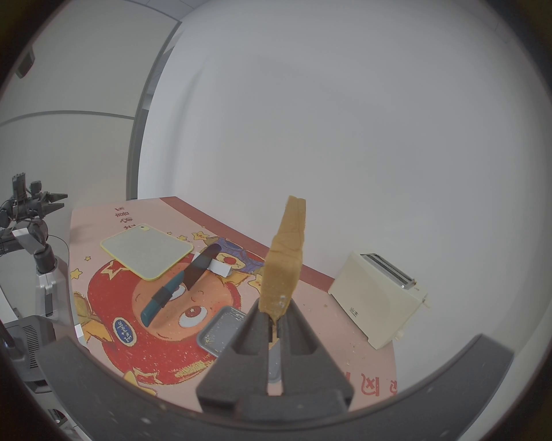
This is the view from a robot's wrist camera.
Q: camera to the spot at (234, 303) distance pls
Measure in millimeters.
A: 308 millimeters
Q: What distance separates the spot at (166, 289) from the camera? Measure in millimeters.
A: 221 millimeters
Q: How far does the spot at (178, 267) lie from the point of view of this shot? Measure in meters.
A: 0.348 meters
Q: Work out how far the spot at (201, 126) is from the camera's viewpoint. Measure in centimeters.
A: 65.6 centimeters
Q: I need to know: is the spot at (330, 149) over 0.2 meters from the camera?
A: yes
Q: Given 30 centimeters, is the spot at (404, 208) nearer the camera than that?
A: no
